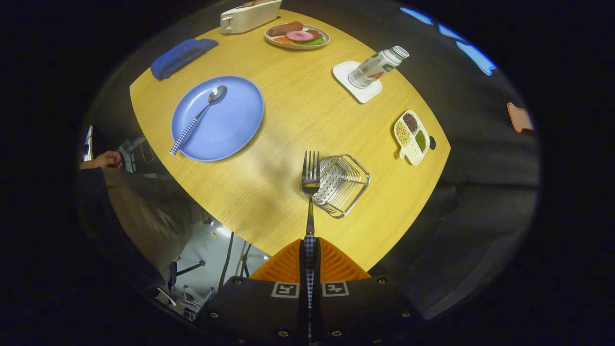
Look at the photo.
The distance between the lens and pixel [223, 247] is 39.4 in.
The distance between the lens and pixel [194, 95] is 8.6 in.
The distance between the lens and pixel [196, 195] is 10.2 in.
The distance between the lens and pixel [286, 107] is 12.0 in.
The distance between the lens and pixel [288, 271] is 3.4 in.
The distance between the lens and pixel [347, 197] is 14.1 in.
